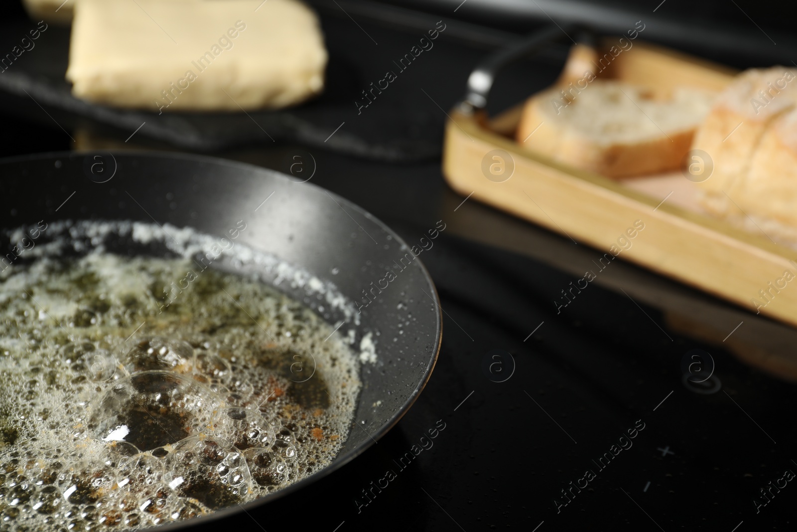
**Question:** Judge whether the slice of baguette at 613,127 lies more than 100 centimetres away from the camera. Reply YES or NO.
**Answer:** NO.

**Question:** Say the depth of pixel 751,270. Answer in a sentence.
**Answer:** The depth of pixel 751,270 is 43.5 centimetres.

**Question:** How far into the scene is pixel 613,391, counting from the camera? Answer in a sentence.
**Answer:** The estimated depth of pixel 613,391 from the camera is 41.1 centimetres.

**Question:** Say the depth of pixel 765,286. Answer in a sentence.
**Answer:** In this image, the depth of pixel 765,286 is roughly 43.5 centimetres.

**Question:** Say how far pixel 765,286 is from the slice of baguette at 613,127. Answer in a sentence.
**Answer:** As the crow flies, pixel 765,286 to the slice of baguette at 613,127 is 11.2 centimetres.

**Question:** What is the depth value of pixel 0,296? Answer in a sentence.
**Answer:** Relative to the camera, pixel 0,296 sits at a depth of 41.1 centimetres.

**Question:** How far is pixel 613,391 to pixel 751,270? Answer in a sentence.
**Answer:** The direct distance between pixel 613,391 and pixel 751,270 works out to 7.8 centimetres.

